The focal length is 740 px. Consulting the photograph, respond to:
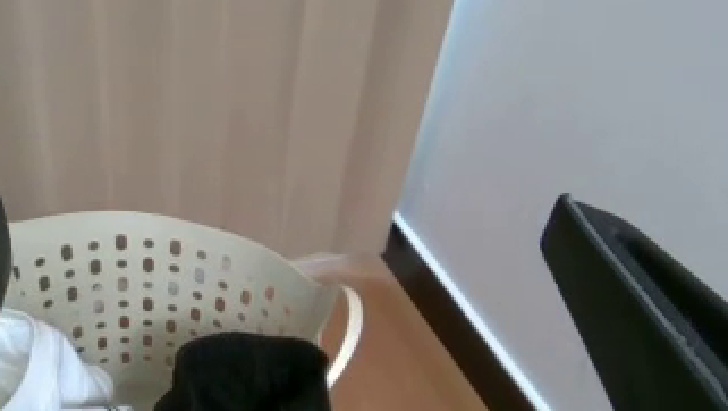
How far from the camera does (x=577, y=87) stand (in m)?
0.96

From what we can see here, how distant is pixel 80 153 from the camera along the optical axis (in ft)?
3.24

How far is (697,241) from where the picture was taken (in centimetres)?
84.6

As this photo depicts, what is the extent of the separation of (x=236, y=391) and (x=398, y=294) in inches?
26.79

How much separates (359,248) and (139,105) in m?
0.52

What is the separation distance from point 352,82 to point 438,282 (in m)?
0.36

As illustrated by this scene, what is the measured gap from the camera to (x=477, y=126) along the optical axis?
1.12 meters

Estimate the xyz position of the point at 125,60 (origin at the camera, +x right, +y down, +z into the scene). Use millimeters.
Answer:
(-311, -191, 942)

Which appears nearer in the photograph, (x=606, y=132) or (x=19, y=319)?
(x=19, y=319)

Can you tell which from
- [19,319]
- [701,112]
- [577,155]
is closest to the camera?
[19,319]

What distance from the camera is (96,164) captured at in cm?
102.2

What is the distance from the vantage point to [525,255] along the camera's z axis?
1072mm

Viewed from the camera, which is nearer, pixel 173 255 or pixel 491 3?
pixel 173 255

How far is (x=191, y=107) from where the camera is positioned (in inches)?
40.70

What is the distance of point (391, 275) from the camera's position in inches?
54.51

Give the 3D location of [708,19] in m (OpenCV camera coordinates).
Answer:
(0.332, -0.180, 0.809)

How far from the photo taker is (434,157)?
1.24 m

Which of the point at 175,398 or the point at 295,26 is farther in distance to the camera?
the point at 295,26

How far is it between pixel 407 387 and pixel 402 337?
110mm

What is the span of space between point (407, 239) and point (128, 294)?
55.2 centimetres

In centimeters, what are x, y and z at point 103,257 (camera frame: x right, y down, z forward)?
(-32.9, 6.5, 89.4)

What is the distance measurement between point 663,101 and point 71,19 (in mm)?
678

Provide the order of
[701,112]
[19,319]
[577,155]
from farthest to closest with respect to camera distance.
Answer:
[577,155], [701,112], [19,319]
